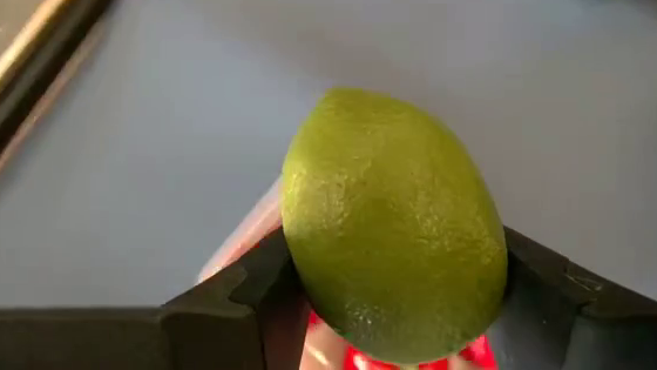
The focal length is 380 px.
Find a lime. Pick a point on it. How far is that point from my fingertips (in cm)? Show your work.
Where the fingertips would meet: at (391, 229), depth ≈ 11.0 cm
Lime: at (391, 223), depth ≈ 6.9 cm
Forward = object depth − fingertip depth = 6.9 − 11.0 = -4.1 cm
Right of the fingertips ≈ -0.4 cm
Down from the fingertips ≈ -0.8 cm
Distance = √(forward² + right² + down²) = √((-4.1)² + (-0.4)² + (-0.8)²) = 4.2 cm
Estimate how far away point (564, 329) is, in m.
0.06
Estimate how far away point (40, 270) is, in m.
0.25
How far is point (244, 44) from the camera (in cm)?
30.6
